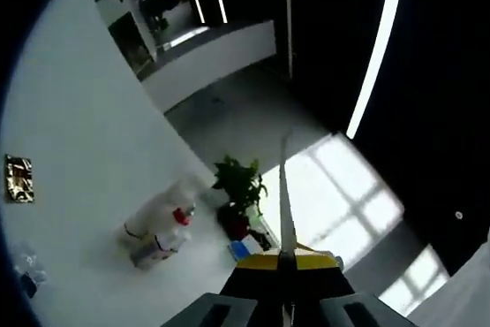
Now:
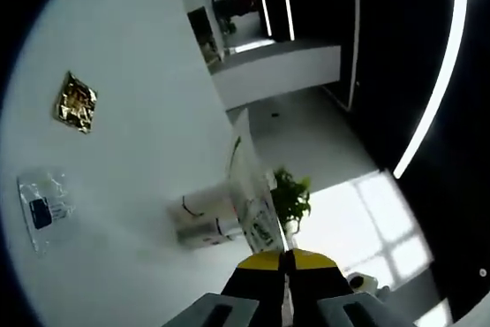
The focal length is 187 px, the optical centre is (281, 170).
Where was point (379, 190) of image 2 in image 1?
[335, 153]
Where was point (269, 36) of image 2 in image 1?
[203, 23]
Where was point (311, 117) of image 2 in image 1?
[253, 96]
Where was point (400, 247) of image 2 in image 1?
[369, 203]
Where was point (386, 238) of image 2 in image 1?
[352, 197]
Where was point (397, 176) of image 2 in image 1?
[351, 136]
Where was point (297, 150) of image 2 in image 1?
[246, 131]
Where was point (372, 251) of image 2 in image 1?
[342, 213]
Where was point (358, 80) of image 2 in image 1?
[294, 51]
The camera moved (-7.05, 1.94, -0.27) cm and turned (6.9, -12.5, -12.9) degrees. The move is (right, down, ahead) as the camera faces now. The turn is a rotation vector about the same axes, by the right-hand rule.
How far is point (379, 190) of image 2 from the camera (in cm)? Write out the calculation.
Match in image 1: (335, 153)
Lens distortion: too large to triangulate
Depth by eye: about 245.9 cm
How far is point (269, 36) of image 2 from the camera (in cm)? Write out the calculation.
Match in image 1: (203, 23)
Lens distortion: too large to triangulate
Depth by eye: about 458.1 cm
